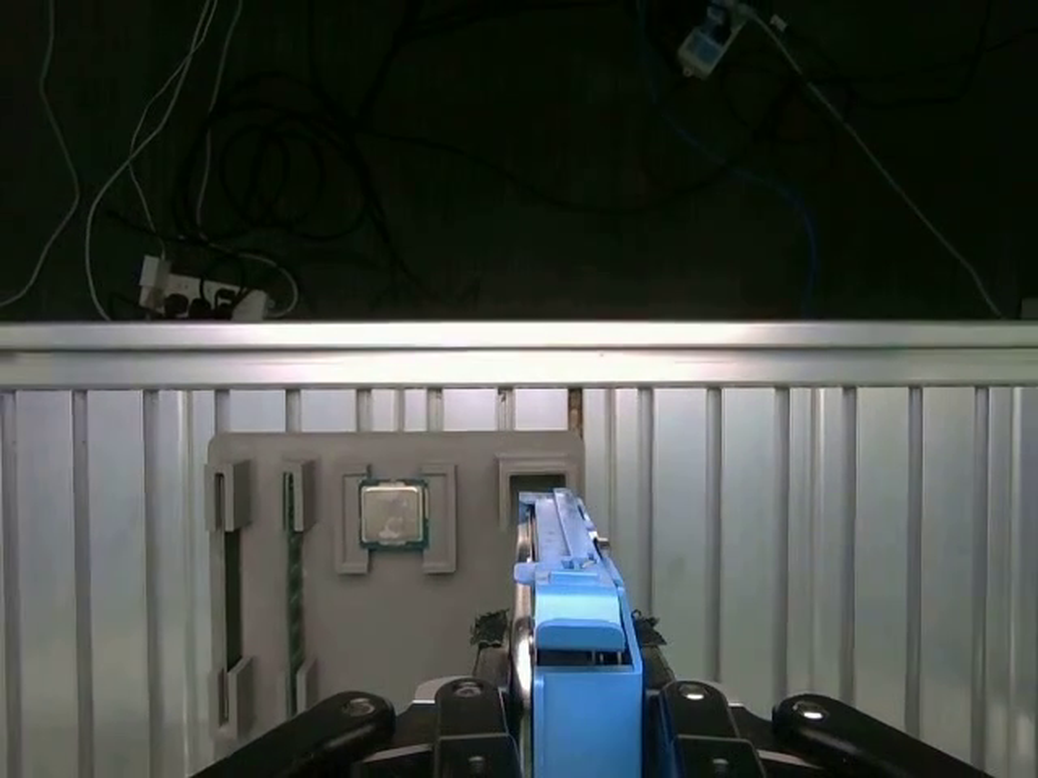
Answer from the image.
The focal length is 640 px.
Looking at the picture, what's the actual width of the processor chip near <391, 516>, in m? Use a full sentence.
The real-world width of the processor chip near <391, 516> is close to 0.036 m.
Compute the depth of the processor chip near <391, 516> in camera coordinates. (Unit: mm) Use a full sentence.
The processor chip near <391, 516> has a depth from the camera of 341 mm.
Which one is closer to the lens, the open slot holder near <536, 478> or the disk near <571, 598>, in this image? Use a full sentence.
Of the open slot holder near <536, 478> and the disk near <571, 598>, the one in front from the camera's view is the disk.
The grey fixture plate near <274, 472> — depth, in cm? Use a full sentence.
The range from the camera to the grey fixture plate near <274, 472> is 34.3 cm.
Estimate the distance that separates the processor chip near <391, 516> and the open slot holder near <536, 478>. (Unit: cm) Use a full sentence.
Measured point to point, the processor chip near <391, 516> and the open slot holder near <536, 478> are 7.9 cm apart.
